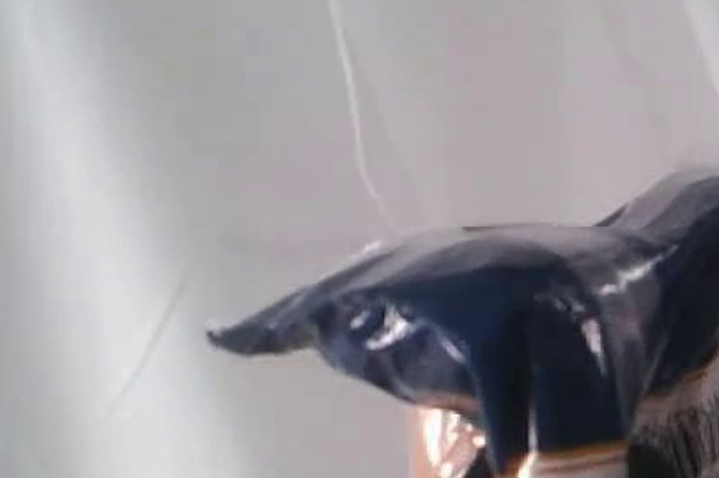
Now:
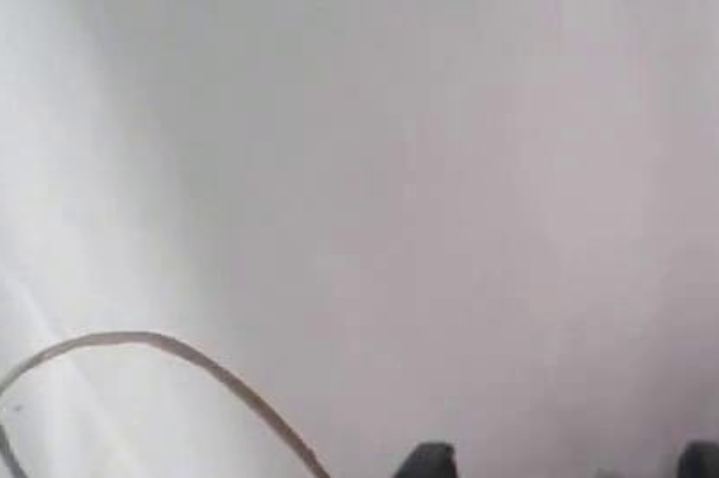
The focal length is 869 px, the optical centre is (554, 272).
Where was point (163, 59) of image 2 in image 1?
out of view
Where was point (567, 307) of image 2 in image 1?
out of view
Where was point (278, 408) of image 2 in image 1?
out of view
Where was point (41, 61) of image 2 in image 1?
out of view
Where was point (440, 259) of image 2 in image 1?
out of view
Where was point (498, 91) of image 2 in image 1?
hidden
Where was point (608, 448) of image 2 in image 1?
out of view
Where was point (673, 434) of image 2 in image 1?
out of view
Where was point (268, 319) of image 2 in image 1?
out of view
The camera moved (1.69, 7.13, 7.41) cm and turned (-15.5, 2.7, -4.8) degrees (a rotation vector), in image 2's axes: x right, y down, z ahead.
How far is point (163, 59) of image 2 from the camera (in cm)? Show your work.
Match in image 1: out of view, so can't triangulate
Depth ≈ 39.8 cm
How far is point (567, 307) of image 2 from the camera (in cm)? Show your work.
Match in image 1: out of view, so can't triangulate
Depth ≈ 55.9 cm
